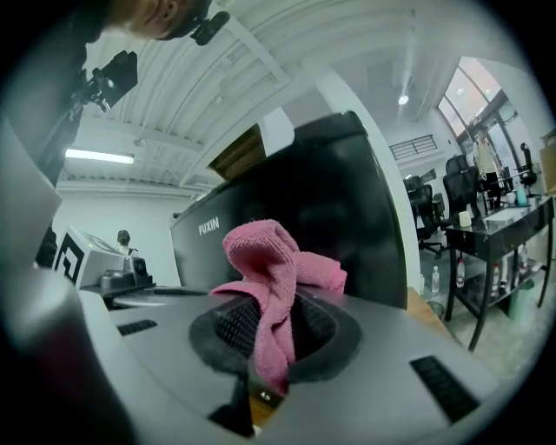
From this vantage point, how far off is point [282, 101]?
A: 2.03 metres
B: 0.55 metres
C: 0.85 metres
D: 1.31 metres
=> D: 1.31 metres
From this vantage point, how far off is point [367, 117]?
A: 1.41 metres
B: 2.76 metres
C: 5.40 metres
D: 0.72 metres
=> D: 0.72 metres
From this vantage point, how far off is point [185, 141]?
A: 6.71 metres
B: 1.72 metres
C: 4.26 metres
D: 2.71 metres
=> B: 1.72 metres
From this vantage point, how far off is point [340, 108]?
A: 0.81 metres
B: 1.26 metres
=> A: 0.81 metres
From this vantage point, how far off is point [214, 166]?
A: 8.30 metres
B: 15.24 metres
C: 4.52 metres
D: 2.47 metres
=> D: 2.47 metres
